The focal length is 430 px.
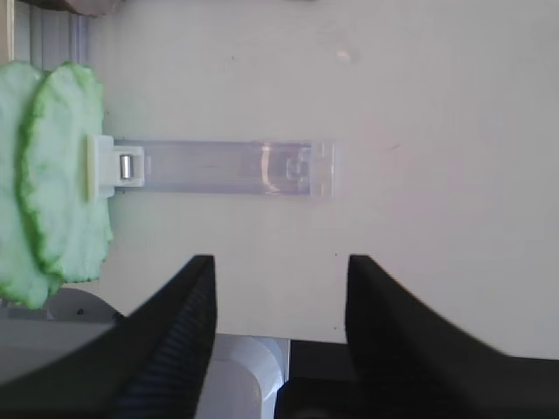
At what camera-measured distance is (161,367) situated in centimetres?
7.1

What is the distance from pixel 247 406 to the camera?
53.9cm

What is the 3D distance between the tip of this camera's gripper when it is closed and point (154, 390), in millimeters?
59

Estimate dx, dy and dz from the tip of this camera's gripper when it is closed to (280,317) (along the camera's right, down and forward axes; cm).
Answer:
(0.0, 5.7, 16.7)

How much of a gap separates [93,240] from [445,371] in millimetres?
227

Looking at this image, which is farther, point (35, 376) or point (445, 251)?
point (445, 251)

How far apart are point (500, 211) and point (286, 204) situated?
0.135 meters

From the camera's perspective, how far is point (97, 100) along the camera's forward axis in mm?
254

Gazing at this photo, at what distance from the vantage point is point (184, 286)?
0.097 metres

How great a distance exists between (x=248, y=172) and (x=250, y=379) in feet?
1.161

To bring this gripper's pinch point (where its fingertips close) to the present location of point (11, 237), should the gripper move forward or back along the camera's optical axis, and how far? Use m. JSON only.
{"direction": "forward", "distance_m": 0.058}

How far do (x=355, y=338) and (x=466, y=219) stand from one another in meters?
0.193

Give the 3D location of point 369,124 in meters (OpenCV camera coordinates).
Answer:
(0.056, -0.046, 0.274)

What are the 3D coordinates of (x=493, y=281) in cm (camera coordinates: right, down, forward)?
(13.6, 5.5, 27.7)

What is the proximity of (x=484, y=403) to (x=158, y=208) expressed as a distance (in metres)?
0.260

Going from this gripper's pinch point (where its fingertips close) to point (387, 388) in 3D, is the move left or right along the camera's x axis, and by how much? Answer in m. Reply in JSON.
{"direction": "right", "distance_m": 0.021}

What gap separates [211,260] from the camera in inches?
4.55

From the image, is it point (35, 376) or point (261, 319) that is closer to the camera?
point (35, 376)

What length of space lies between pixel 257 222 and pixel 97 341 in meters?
0.211

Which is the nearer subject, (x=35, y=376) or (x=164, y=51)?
(x=35, y=376)

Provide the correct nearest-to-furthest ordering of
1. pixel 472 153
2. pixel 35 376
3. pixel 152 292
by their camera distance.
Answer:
1. pixel 35 376
2. pixel 472 153
3. pixel 152 292

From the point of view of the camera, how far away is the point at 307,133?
10.91 inches

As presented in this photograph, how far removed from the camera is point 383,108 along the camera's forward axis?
27.2 centimetres

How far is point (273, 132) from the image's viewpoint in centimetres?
27.9

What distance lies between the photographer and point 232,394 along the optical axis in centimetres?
53.9

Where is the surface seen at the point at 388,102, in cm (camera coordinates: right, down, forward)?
(6.7, -5.9, 27.1)

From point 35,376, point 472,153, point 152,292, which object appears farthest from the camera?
point 152,292
